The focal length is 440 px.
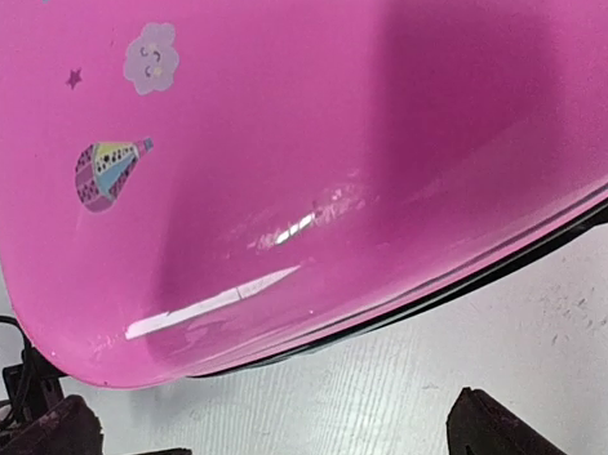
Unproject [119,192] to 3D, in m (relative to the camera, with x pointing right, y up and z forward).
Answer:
(-0.055, 0.010, 0.124)

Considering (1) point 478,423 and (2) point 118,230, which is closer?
(1) point 478,423

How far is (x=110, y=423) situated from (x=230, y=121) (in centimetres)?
36.9

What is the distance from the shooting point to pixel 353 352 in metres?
0.324

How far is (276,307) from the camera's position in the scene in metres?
0.110

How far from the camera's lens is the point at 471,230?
0.327 feet

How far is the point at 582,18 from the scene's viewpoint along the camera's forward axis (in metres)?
0.094

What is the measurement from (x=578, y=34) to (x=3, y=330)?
0.542 m

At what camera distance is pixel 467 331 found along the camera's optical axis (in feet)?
1.001

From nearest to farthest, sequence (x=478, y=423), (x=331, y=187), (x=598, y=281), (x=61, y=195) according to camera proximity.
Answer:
(x=478, y=423) < (x=331, y=187) < (x=61, y=195) < (x=598, y=281)

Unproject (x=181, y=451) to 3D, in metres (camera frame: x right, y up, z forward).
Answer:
(-0.080, -0.153, 0.266)

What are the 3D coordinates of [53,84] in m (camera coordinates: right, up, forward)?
(-0.088, 0.050, 0.134)

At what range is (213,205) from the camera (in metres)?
0.116

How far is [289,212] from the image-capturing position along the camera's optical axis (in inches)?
4.36

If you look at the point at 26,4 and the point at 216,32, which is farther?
the point at 26,4

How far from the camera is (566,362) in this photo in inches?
11.20

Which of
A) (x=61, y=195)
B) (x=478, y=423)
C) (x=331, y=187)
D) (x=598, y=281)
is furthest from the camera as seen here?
(x=598, y=281)

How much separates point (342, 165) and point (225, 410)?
0.297 m

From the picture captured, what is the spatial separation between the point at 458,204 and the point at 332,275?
35 mm

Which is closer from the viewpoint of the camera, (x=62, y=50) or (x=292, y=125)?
(x=292, y=125)

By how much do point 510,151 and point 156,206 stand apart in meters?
0.095

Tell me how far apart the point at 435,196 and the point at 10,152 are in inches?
5.69

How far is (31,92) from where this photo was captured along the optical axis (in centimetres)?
13.6
